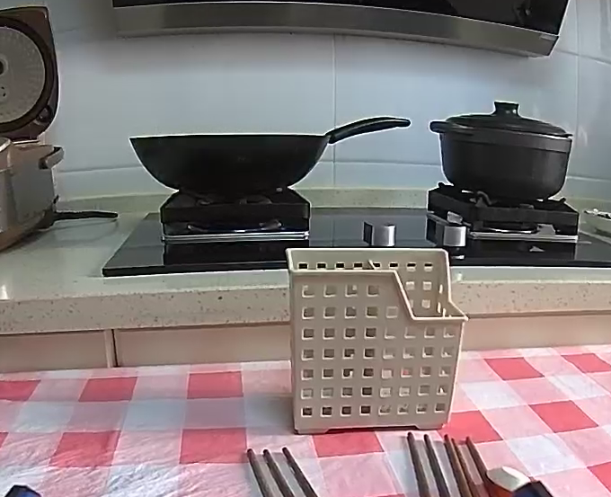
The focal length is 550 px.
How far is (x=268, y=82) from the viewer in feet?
3.677

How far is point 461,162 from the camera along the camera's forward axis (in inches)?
34.87

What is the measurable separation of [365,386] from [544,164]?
559mm

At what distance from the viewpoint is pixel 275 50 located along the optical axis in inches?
43.62

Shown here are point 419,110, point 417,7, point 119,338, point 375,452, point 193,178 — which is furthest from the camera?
point 419,110

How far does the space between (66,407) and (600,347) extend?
0.663 meters

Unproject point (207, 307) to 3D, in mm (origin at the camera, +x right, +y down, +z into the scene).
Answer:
(-103, 61, 572)

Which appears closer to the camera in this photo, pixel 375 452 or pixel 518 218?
pixel 375 452

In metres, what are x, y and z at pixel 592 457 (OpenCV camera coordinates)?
(0.256, 0.173, 0.417)

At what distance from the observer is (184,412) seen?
1.631 ft

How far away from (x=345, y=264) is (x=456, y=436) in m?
0.186

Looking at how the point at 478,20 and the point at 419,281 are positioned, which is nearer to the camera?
the point at 419,281

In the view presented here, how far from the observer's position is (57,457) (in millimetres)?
413

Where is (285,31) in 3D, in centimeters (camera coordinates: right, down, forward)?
(-3.7, -45.7, 109.9)

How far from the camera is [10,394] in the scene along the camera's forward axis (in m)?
0.517

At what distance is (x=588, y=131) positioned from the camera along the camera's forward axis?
1.257 metres

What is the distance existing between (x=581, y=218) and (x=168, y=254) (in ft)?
2.887

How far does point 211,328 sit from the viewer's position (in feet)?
1.954

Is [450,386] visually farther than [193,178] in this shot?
No

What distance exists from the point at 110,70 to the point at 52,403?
0.783 m

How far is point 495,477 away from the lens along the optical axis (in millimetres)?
374

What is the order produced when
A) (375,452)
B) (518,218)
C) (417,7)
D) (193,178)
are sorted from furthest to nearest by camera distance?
(417,7), (518,218), (193,178), (375,452)

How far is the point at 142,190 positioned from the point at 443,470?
90.6cm
